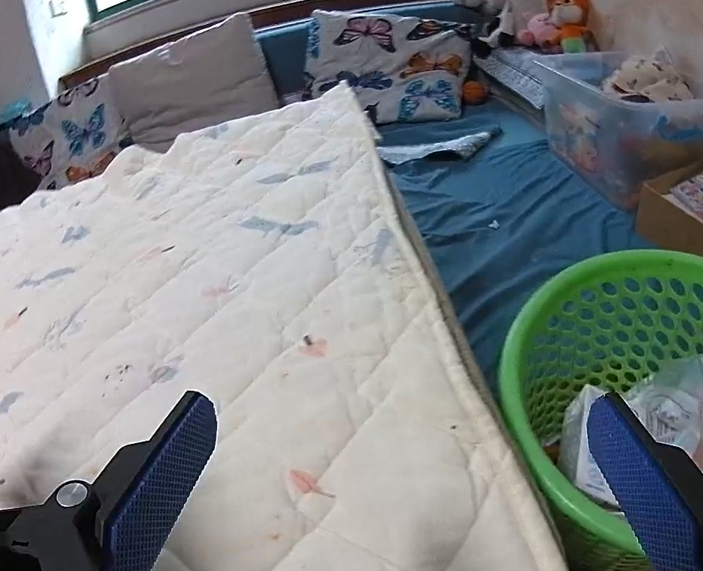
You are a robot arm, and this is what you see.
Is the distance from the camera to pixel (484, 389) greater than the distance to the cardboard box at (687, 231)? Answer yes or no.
no
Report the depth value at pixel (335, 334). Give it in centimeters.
29.3
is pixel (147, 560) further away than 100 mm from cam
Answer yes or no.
no
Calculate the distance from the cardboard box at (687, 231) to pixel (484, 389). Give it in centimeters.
64.9
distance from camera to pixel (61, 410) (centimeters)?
27.9
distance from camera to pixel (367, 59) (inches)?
57.3
